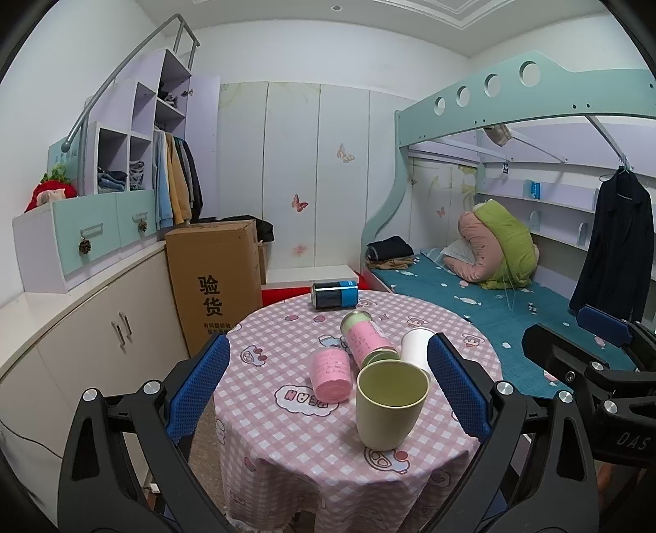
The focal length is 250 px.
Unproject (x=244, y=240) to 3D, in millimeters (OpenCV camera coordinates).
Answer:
(-391, -110, 1119)

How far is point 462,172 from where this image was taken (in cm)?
197.3

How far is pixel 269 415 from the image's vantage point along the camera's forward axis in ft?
0.998

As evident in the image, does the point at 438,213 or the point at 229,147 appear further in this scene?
the point at 438,213

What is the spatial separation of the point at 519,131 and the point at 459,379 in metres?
2.253

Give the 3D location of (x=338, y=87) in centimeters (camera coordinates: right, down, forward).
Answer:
(7.2, -137.0, 161.6)

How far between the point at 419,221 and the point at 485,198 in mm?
717

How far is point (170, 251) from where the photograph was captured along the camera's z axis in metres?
1.057

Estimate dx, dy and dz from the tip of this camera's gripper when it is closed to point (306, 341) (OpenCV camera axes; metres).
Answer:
(-0.046, 0.123, 0.365)

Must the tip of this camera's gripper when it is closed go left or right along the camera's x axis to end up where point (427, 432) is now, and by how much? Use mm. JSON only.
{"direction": "right", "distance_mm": 132}

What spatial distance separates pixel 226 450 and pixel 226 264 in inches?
37.66

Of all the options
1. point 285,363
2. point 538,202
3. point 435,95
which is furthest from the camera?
point 538,202

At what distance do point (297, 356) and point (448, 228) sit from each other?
2082 millimetres

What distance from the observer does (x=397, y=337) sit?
1.645ft

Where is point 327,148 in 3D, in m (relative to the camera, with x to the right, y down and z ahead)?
(-0.007, -0.862, 1.751)

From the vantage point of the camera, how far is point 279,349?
0.464 m

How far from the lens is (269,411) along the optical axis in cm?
31.2

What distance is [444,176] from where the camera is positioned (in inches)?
76.97

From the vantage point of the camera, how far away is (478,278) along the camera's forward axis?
144.9 cm

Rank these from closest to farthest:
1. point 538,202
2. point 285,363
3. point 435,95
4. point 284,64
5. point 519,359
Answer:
point 285,363 → point 519,359 → point 435,95 → point 538,202 → point 284,64

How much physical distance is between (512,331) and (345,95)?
6.330 ft

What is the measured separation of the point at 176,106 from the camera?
1317 millimetres

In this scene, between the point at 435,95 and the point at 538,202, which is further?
the point at 538,202

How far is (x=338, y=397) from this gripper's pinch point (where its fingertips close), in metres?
0.252

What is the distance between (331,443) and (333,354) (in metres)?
0.136

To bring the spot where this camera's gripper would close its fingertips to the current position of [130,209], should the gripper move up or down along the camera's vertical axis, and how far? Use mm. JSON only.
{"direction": "up", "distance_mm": 281}

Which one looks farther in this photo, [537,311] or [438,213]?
[438,213]
